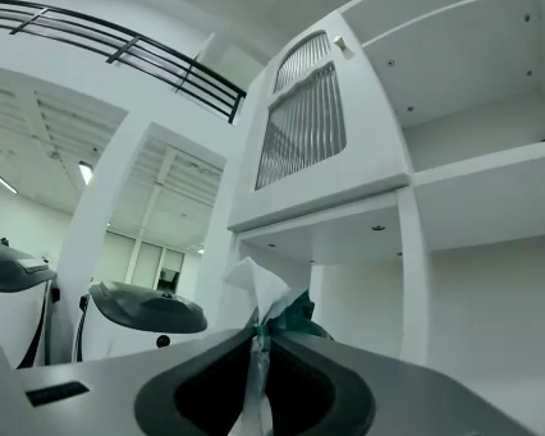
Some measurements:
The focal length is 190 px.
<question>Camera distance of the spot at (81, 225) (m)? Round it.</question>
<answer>Close to 0.93 m.</answer>
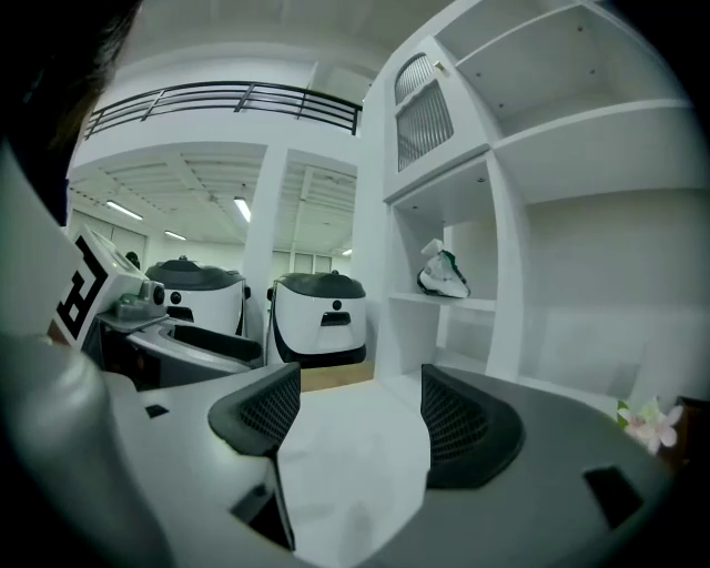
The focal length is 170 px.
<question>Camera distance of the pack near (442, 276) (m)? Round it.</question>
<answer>Close to 0.26 m.</answer>
